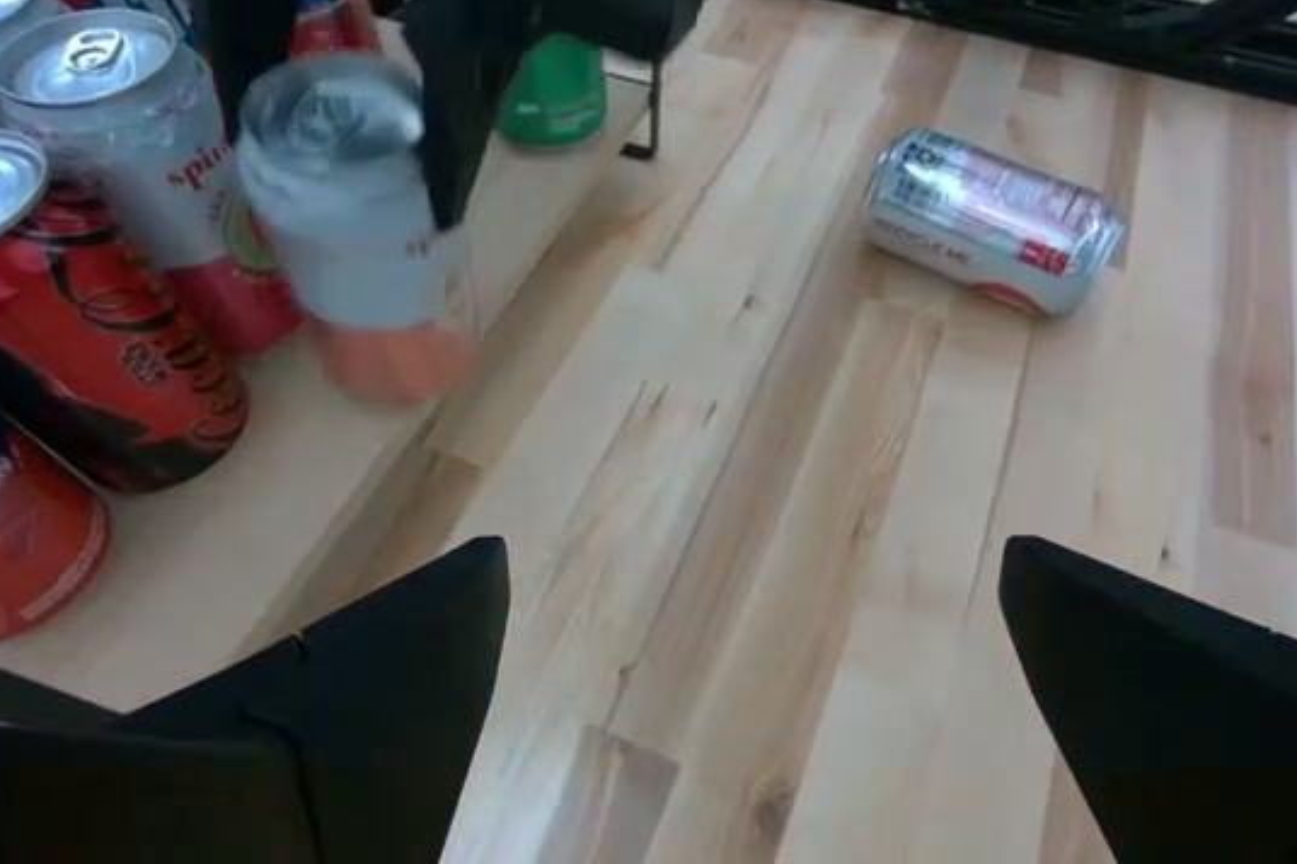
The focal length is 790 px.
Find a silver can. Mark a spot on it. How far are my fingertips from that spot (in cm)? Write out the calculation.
Where the fingertips would meet: at (758, 570), depth ≈ 11.0 cm
Silver can: at (1002, 226), depth ≈ 39.0 cm
Forward = object depth - fingertip depth = 39.0 - 11.0 = 28.0 cm
Right of the fingertips ≈ 14.8 cm
Down from the fingertips ≈ -12.2 cm
Straight-line distance = sqrt(forward^2 + right^2 + down^2) = sqrt(28.0^2 + 14.8^2 + (-12.2)^2) = 33.9 cm
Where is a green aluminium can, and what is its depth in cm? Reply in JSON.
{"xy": [557, 98], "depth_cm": 39.2}
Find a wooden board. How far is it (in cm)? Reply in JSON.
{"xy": [238, 540], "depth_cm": 28.8}
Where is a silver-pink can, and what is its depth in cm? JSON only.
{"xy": [105, 85], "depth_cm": 24.0}
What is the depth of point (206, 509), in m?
0.292
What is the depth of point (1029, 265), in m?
0.389
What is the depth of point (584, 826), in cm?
28.4
